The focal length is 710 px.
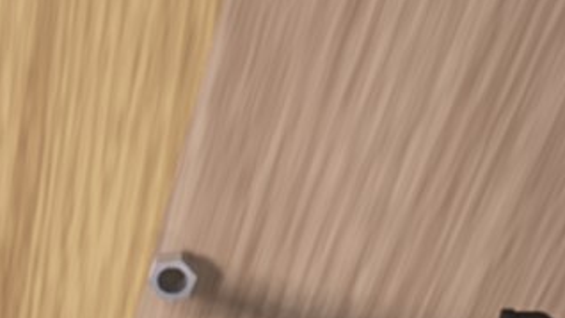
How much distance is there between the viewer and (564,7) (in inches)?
5.95

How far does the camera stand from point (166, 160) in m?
0.15

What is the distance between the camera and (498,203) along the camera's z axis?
0.17 meters

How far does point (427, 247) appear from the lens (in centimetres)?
16.7

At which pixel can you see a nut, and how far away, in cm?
(166, 286), 16.0 cm

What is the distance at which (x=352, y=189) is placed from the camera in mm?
160

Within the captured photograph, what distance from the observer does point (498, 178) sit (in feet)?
0.53

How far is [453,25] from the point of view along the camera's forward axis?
150 mm
